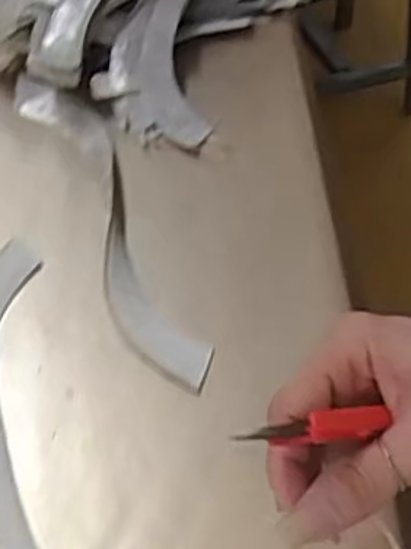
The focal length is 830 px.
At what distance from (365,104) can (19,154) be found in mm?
1109

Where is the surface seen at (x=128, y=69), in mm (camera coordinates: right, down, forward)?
(-52, -139, 562)

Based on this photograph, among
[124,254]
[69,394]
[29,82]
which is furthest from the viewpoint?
[29,82]

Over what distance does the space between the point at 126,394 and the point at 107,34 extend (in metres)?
0.278

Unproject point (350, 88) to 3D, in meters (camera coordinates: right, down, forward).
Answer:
(0.265, -0.341, 1.528)

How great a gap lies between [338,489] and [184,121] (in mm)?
315

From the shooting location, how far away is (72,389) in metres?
0.433

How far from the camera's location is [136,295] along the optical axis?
0.474 meters

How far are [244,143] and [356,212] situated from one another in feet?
3.359

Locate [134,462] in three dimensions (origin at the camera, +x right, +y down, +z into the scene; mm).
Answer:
(-35, 92, 410)

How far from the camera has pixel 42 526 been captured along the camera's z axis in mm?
391

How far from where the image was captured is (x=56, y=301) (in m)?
0.469

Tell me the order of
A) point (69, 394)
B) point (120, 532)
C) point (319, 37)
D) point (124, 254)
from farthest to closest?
point (319, 37), point (124, 254), point (69, 394), point (120, 532)

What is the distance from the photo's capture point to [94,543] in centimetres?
38.5

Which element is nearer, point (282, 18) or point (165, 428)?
point (165, 428)

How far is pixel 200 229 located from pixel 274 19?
0.196 m

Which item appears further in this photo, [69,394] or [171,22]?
[171,22]

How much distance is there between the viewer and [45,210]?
1.695 feet

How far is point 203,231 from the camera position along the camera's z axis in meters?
0.526

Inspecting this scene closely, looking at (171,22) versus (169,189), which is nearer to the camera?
(169,189)

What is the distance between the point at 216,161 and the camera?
0.543 metres

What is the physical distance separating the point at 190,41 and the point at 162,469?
33.3cm

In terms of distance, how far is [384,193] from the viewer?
1570 mm
